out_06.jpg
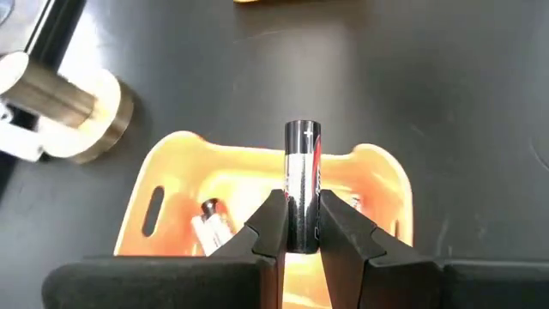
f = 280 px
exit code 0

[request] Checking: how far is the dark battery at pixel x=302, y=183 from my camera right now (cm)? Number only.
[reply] 10.1
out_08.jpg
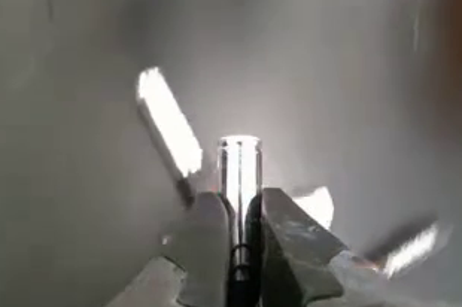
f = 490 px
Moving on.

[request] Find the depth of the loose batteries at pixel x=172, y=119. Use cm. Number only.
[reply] 15.3
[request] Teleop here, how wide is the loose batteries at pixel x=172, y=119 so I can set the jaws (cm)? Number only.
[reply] 1.3
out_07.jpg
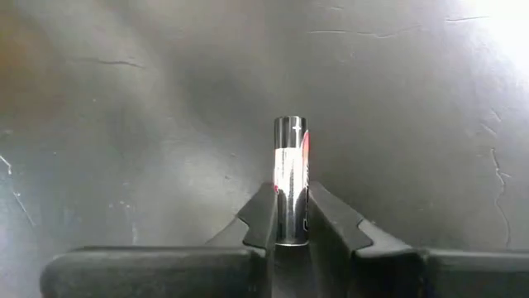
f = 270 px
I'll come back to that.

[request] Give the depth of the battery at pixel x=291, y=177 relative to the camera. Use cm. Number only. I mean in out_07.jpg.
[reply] 9.9
